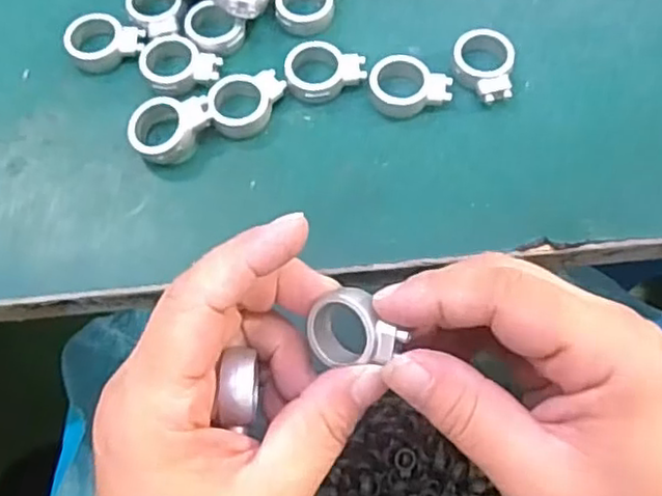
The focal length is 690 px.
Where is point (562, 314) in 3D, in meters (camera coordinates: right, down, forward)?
(0.064, 0.018, 0.188)

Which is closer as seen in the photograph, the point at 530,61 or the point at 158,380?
the point at 158,380

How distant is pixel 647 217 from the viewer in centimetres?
26.2

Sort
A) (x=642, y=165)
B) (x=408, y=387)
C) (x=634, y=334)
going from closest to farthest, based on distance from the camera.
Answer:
(x=634, y=334)
(x=408, y=387)
(x=642, y=165)

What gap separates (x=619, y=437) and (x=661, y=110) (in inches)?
6.22

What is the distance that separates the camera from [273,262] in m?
0.199

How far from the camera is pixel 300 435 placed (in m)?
0.205

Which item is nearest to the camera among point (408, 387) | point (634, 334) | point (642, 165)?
point (634, 334)

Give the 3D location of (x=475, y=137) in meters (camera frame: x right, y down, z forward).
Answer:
(0.060, -0.046, 0.281)

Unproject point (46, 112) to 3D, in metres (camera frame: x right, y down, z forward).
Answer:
(-0.123, -0.059, 0.298)

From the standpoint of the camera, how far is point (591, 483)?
186 millimetres

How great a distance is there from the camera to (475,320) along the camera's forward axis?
19.6 centimetres

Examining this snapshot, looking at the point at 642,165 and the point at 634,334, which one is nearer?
the point at 634,334

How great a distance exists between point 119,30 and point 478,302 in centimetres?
20.2

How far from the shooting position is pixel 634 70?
0.953 ft

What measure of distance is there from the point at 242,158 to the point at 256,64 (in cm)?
4.7

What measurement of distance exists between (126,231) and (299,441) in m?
0.115

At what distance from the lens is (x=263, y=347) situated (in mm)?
230

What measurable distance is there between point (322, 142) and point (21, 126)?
12.9 centimetres

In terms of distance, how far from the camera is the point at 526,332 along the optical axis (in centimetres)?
19.0

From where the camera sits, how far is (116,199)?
27.5 centimetres

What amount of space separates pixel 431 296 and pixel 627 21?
0.185 meters
